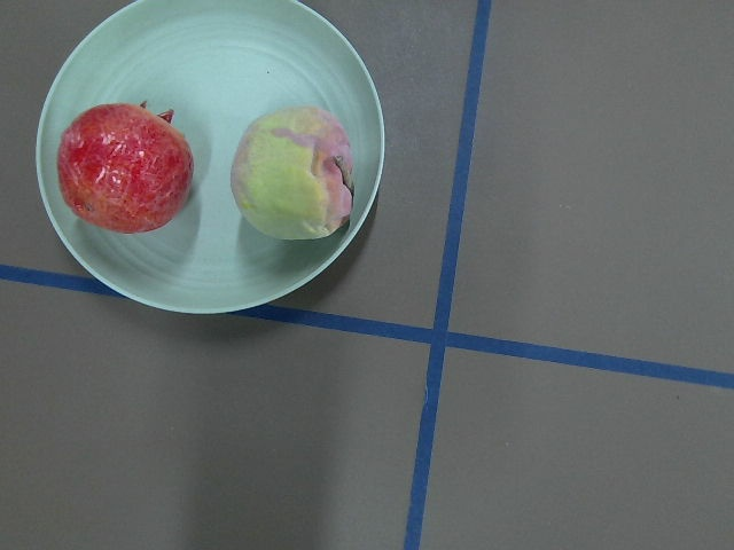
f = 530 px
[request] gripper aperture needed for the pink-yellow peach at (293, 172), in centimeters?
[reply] 7.3 centimeters
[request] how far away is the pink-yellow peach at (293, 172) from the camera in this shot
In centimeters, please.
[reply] 30.1 centimeters
